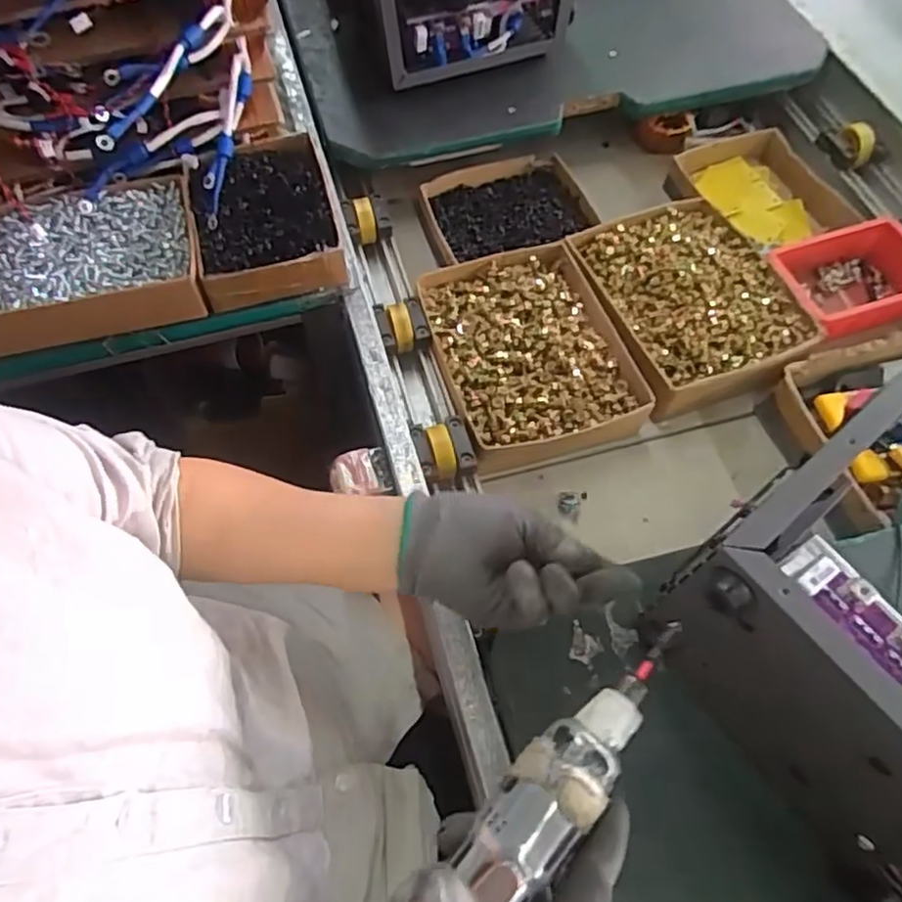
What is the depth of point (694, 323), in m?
0.633
